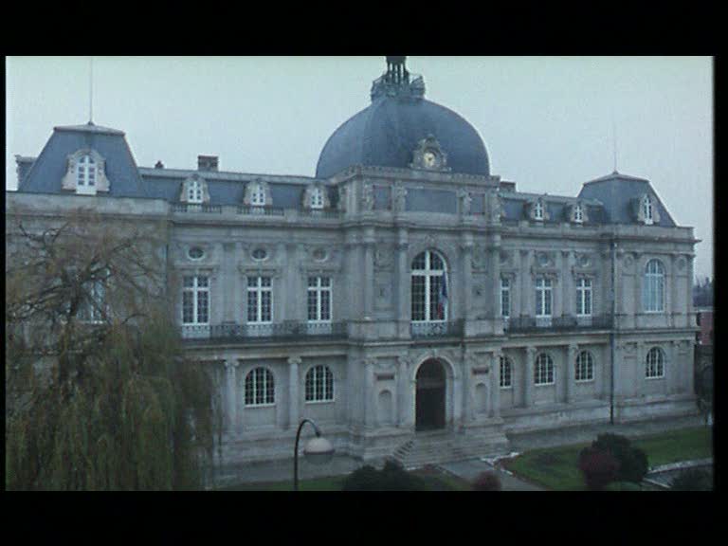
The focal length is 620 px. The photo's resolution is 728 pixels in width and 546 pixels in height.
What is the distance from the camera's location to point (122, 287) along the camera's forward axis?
1628cm

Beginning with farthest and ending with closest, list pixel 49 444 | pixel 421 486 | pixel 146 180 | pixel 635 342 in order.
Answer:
pixel 635 342 > pixel 146 180 > pixel 421 486 > pixel 49 444

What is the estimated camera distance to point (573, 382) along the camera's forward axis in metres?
36.7

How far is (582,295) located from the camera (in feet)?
123

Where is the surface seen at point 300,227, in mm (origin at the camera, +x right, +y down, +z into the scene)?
(-3127, -2201, 30250)

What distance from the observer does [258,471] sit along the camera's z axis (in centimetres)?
2753

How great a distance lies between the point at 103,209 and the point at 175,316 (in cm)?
1000

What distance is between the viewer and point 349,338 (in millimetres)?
30406

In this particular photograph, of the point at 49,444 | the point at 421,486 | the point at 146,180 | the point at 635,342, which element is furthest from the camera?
the point at 635,342

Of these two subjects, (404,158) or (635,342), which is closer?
(404,158)

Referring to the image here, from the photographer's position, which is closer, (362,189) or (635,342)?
(362,189)

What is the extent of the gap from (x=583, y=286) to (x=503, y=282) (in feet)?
19.1

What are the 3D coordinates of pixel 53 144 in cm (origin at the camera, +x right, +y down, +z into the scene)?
(-1332, -551, 2655)

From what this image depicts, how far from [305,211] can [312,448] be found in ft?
59.5

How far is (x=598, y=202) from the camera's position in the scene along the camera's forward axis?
40031 mm

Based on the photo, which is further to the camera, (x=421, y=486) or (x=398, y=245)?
(x=398, y=245)

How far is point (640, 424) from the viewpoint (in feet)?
121

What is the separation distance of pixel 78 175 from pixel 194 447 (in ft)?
50.6

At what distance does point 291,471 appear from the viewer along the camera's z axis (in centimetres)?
2780

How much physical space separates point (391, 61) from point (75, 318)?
23.9 meters

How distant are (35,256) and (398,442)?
752 inches

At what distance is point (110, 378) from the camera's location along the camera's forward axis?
48.2 ft

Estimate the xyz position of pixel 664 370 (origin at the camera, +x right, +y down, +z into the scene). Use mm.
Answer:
(19193, 6216, 39594)
